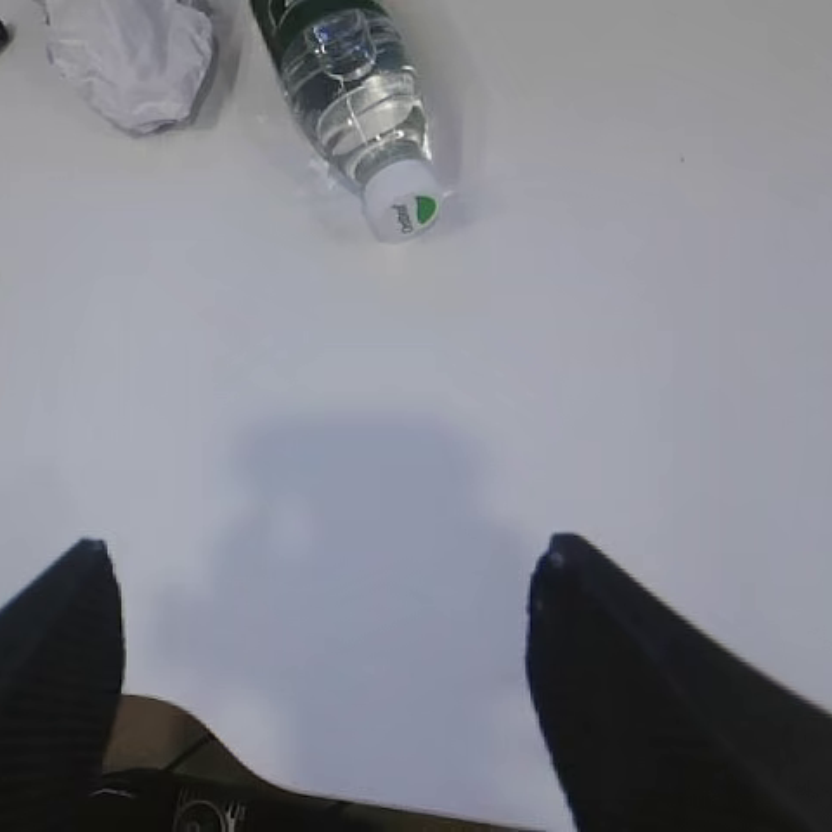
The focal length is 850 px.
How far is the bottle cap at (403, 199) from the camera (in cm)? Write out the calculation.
Actual size: about 3.4 cm
Edge pixels: (368, 220), (435, 181)
Size in pixels = sqrt((435 - 368)^2 + (220 - 181)^2) = 78 px
Depth = focal length * actual size / size in pixels = 850 * 3.4 / 78 = 37.1 cm
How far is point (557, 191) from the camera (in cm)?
38.7
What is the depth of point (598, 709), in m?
0.09
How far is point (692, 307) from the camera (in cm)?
35.2
